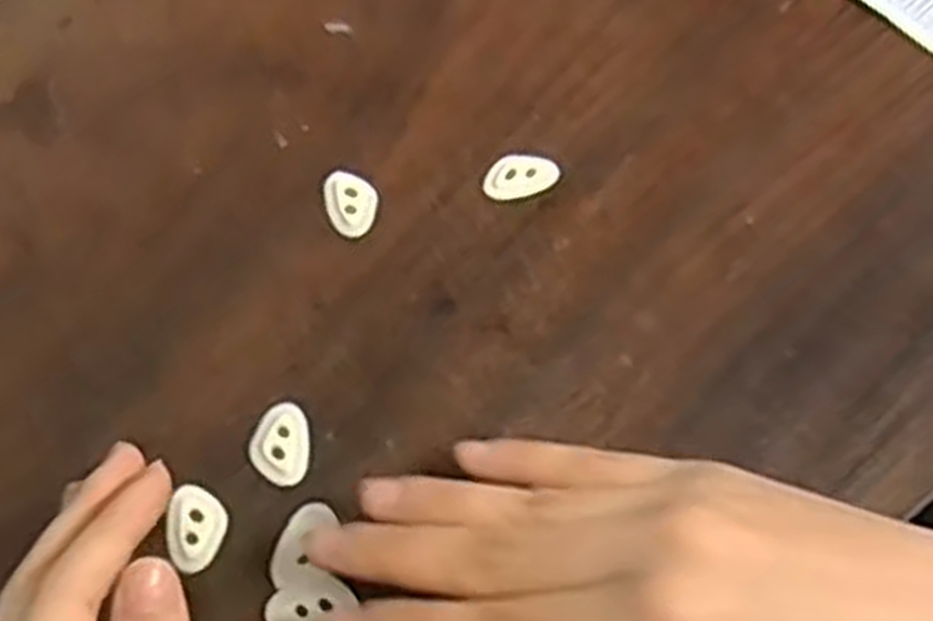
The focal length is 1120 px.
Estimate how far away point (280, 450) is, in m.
0.342
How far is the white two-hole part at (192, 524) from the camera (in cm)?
33.2
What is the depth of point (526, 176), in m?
0.388
